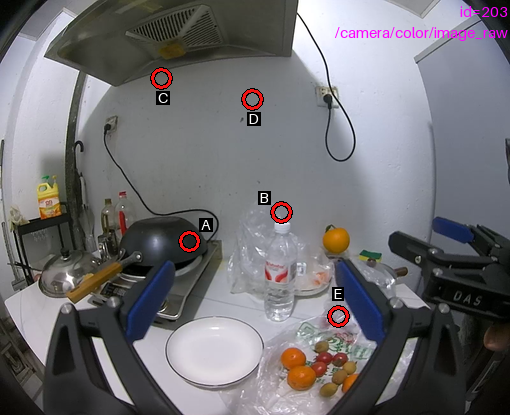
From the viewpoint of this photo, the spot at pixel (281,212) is 28.5 inches away.
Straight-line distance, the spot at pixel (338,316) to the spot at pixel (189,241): 17.5 inches.
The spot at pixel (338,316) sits 12.6 inches from the camera.
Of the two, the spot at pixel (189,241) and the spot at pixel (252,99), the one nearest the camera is the spot at pixel (189,241).
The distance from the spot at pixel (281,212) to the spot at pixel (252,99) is 17.7 inches.
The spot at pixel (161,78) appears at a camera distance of 27.0 inches.
